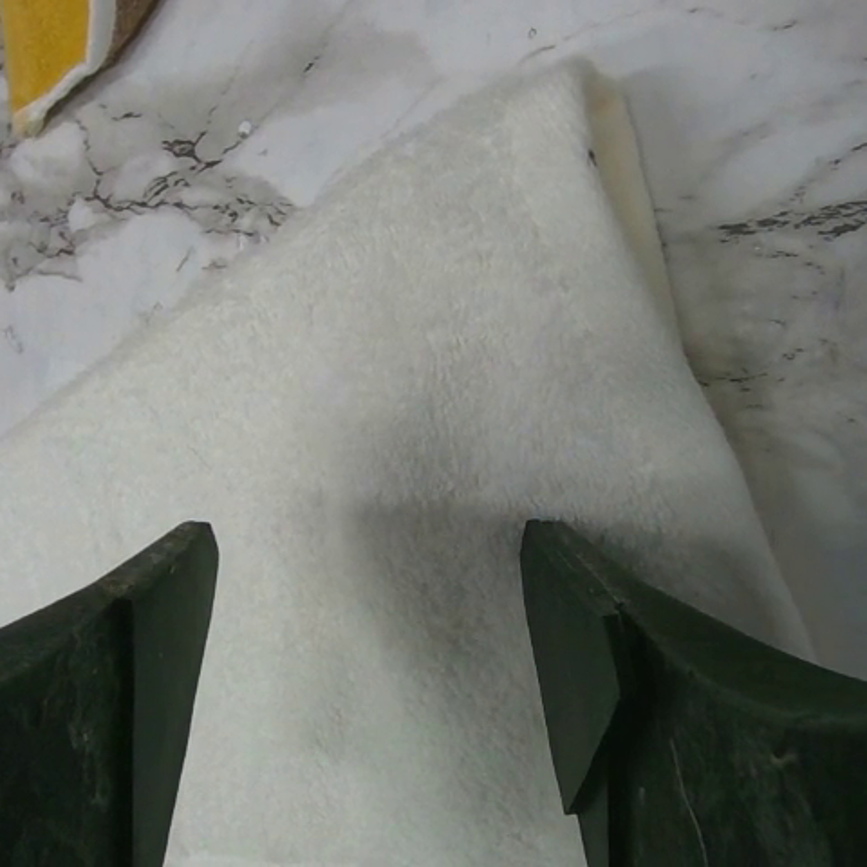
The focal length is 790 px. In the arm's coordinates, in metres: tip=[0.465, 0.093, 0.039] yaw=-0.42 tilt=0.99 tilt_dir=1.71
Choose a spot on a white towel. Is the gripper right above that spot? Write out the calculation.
White towel: pixel (414, 387)
Spot straight below the gripper: (418, 523)
Offset right in the image ≈ 0.001 m
Offset up in the image ≈ 0.028 m
Image right, in the arm's axes = (cos(yaw), sin(yaw)) = (cos(-0.42), sin(-0.42)) = (0.913, -0.408)
Image up, in the arm's axes = (-sin(yaw), cos(yaw)) = (0.408, 0.913)
Move = offset right * image right + offset up * image up = 0.001 * (0.913, -0.408) + 0.028 * (0.408, 0.913) = (0.012, 0.025) m
New position = tip + move = (0.465, 0.093) + (0.012, 0.025) = (0.477, 0.118) m
Distance to move = sqrt(0.012^2 + 0.025^2) = 0.028 m
Lined up (within 0.02 m)? 0.028 >= 0.02, so no
